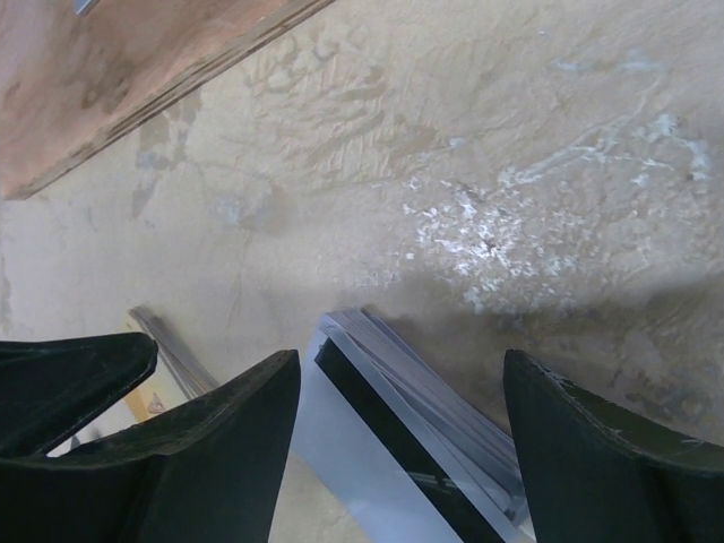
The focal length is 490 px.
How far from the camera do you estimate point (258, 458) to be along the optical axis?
4.16 inches

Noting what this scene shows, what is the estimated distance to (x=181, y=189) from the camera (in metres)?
0.253

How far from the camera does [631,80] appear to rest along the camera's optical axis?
119 millimetres

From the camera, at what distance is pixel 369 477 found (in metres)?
0.168

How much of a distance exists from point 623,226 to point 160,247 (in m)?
0.231

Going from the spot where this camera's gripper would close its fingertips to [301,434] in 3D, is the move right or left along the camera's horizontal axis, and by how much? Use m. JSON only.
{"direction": "left", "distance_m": 0.034}

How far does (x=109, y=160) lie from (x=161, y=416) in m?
0.248

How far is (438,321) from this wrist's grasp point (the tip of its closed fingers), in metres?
0.025

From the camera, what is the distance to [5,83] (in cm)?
34.5

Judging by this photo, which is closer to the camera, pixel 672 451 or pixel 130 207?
pixel 672 451

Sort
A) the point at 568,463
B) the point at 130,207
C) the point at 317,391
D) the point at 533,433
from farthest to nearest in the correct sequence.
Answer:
the point at 130,207 → the point at 317,391 → the point at 533,433 → the point at 568,463

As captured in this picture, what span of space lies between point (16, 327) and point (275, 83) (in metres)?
0.367

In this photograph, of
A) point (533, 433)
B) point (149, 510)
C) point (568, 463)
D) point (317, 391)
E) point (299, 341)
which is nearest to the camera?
point (149, 510)

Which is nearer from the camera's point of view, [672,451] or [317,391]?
[672,451]

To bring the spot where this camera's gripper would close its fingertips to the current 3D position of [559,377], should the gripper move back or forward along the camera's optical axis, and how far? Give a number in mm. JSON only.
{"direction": "back", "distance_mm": 34}

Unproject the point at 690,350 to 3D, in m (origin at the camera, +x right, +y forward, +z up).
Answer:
(0.083, 0.117, -0.020)

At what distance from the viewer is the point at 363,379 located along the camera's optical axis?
16.4 centimetres

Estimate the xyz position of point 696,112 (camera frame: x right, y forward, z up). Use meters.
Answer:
(0.080, 0.111, 0.038)

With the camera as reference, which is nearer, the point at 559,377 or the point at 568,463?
the point at 568,463

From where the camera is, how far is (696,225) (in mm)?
113

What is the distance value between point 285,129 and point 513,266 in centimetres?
10.9

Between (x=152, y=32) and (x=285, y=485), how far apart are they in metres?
0.215

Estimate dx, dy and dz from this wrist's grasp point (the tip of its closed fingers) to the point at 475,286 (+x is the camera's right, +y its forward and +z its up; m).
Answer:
(0.025, 0.007, 0.023)

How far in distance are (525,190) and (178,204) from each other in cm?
18.2

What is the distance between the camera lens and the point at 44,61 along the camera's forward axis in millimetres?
303

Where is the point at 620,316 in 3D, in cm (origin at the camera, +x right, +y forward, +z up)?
(7.0, 12.7, -1.2)

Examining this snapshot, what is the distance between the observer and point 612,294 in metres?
0.128
